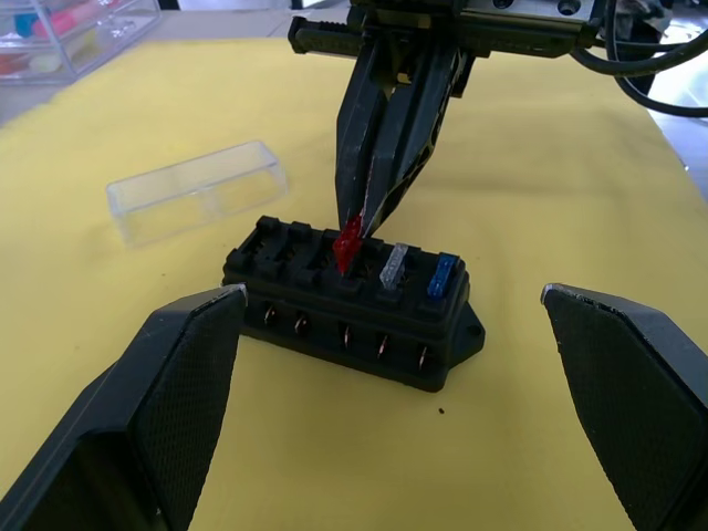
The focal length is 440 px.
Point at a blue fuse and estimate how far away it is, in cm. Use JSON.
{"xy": [446, 262], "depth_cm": 15.1}
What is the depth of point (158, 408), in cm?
6.1
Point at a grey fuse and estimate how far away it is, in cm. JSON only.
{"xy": [392, 273], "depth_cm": 15.0}
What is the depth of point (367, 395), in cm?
15.4
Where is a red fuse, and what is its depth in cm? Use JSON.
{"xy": [347, 243], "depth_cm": 15.5}
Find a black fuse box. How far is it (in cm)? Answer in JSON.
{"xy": [396, 334], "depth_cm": 14.6}
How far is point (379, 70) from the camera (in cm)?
16.3
